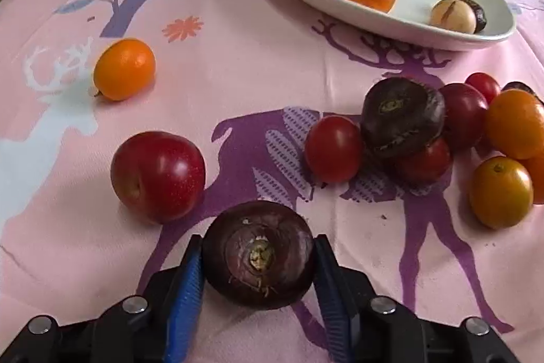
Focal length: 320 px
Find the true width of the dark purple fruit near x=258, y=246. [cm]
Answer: Around 3.8 cm.
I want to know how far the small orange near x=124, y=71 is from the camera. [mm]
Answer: Around 172 mm.
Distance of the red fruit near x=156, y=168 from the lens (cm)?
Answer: Around 12.2 cm.
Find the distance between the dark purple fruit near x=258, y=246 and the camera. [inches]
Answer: Around 4.3 in.
